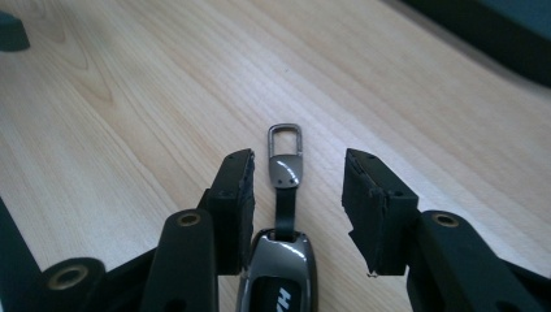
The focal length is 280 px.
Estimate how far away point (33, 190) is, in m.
0.193
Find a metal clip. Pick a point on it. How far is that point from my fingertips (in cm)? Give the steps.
Where the fingertips would meet: pixel (297, 172), depth: about 11.2 cm
Metal clip: pixel (286, 163), depth: about 16.9 cm
Ahead = object depth - fingertip depth = 16.9 - 11.2 = 5.7 cm
Right of the fingertips: about -0.2 cm
Down from the fingertips: about -0.2 cm
Total distance = sqrt(ahead^2 + right^2 + down^2) = sqrt(5.7^2 + (-0.2)^2 + (-0.2)^2) = 5.7 cm
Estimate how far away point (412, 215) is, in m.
0.072
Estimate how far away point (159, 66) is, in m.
0.211
